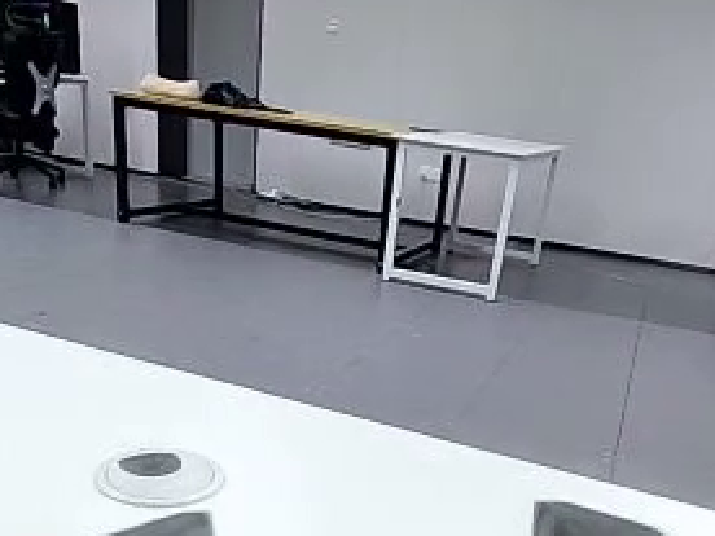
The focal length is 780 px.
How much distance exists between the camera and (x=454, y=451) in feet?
1.344

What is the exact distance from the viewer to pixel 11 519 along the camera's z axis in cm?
31.4

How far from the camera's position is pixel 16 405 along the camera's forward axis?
0.419m

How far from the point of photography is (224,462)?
0.378 meters

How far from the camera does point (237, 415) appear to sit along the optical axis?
1.418ft

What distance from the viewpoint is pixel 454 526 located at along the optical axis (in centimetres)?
33.8

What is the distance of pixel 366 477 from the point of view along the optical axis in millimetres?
374
